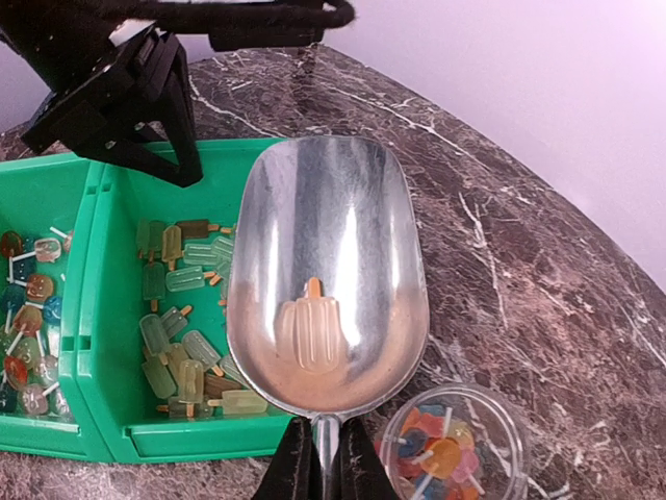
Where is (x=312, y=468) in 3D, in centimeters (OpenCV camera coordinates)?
(-0.3, 5.1, 7.4)

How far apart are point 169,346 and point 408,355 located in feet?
0.56

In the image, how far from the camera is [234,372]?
8.29 inches

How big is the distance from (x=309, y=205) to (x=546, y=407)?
0.26 m

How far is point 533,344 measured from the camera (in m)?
0.27

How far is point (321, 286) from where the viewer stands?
0.347 feet

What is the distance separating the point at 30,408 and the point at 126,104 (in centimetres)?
20.2

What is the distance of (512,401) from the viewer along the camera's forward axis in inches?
9.09

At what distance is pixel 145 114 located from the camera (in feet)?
0.44

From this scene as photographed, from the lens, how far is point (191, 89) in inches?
17.77

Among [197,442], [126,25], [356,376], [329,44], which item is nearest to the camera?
[356,376]

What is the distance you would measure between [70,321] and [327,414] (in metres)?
0.13

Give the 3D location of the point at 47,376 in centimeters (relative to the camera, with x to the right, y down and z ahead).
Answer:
(-18.4, 8.4, 17.9)

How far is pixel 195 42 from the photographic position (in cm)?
54.2

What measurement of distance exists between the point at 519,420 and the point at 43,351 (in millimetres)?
348

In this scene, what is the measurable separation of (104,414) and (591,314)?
417 millimetres

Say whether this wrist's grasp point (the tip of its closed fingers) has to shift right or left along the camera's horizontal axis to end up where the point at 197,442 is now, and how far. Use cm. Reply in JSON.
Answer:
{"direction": "left", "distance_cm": 6.6}

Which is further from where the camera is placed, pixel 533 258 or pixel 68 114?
pixel 533 258

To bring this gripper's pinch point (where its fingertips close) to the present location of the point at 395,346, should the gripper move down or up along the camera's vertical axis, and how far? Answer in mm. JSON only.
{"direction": "up", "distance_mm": 25}

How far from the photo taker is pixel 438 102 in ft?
1.82

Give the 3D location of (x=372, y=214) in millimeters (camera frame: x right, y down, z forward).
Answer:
(16, -12, 115)

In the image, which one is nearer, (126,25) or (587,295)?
(126,25)

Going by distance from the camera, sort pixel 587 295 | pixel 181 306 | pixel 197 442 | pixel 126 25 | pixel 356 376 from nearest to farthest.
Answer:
1. pixel 356 376
2. pixel 126 25
3. pixel 197 442
4. pixel 181 306
5. pixel 587 295

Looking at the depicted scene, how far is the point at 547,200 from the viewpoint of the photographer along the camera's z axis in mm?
410

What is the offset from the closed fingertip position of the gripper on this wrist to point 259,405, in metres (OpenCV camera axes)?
(-0.038, 0.041, 0.104)

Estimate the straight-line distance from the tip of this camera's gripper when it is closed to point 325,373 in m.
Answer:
0.02

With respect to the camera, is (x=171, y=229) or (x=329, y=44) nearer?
(x=171, y=229)
